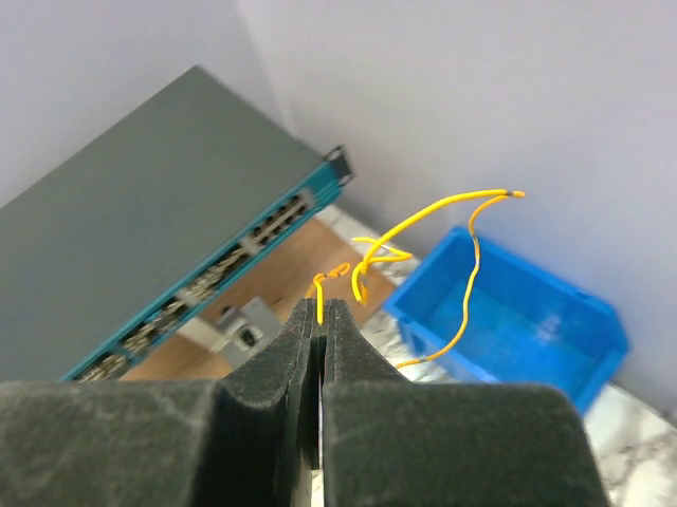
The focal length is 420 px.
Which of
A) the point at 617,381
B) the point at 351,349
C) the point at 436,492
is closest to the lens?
the point at 436,492

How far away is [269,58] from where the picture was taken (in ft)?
1.987

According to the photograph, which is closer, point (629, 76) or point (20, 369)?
point (629, 76)

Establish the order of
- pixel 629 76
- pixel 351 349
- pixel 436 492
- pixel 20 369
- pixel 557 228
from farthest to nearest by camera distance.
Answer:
pixel 557 228, pixel 20 369, pixel 629 76, pixel 351 349, pixel 436 492

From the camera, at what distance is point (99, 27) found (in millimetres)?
475

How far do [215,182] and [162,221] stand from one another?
0.060 meters

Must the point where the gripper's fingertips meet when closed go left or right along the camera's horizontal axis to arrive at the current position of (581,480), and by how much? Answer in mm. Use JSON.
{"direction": "right", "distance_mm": 23}

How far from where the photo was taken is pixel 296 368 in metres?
0.086

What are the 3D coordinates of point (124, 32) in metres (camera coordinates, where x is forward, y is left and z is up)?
(0.493, 0.261, 0.269)

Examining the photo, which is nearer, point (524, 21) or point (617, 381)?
point (524, 21)

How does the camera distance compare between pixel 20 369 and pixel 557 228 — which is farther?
pixel 557 228

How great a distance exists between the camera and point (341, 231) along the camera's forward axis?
73.2 cm

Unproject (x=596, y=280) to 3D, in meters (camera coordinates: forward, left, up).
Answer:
(0.436, -0.270, -0.026)

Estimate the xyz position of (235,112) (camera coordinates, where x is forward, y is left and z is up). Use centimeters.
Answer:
(43.6, 11.2, 15.1)

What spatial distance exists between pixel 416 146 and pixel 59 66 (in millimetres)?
421

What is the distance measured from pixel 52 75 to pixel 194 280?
0.332 meters

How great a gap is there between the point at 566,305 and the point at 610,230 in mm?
133

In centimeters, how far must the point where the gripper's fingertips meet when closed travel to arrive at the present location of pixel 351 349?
5.3

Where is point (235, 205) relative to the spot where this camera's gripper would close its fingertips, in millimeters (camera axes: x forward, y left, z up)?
(210, 86, 63)

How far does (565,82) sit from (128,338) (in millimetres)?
392

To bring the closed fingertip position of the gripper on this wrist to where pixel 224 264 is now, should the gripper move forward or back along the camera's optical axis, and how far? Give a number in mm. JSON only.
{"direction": "forward", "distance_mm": 199}

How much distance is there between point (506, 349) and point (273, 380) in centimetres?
53.5

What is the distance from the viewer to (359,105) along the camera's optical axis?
0.528 meters

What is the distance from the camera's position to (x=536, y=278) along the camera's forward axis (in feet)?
1.593

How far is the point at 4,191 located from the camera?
491 millimetres

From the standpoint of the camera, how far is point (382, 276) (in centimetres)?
65.2

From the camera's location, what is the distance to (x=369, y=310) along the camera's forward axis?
2.058 ft
